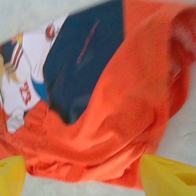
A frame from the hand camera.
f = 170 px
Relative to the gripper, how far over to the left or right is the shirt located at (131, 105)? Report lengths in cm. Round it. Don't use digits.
right: five centimetres

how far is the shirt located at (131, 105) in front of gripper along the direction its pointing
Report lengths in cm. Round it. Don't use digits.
eight centimetres

